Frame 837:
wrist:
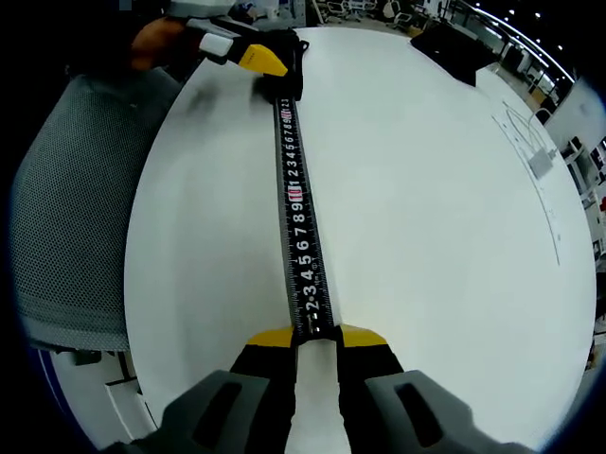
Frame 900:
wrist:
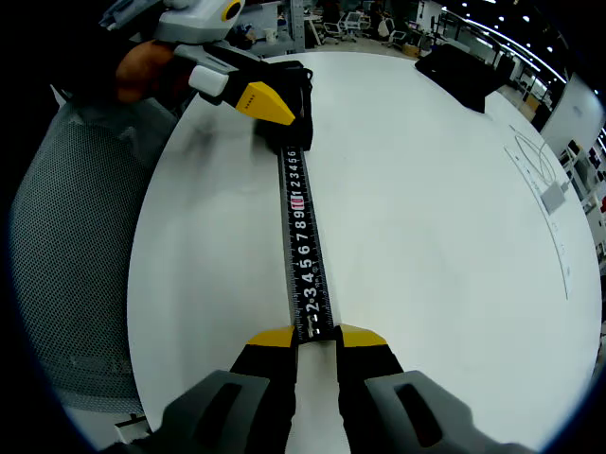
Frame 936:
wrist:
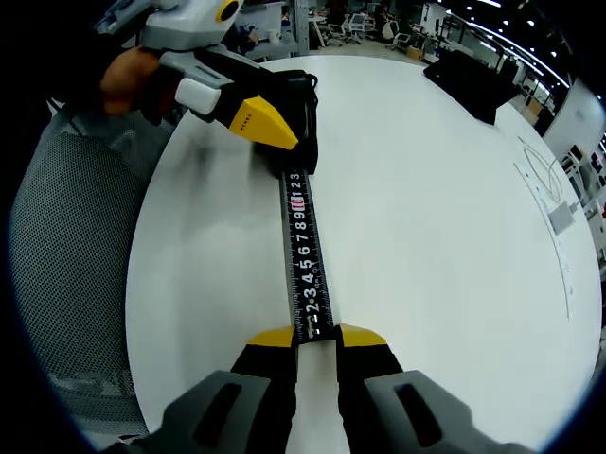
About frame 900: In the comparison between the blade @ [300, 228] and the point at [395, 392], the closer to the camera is the point at [395, 392].
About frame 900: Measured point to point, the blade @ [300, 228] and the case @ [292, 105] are 0.11 m apart.
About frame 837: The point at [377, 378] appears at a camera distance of 0.05 m.
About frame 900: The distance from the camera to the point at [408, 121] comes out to 0.22 m.
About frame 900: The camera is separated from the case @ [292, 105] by 0.15 m.
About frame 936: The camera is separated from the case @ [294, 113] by 0.13 m.
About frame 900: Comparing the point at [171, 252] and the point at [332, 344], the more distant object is the point at [171, 252].
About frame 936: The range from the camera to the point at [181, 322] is 0.13 m.
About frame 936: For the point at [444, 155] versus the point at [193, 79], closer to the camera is the point at [193, 79].
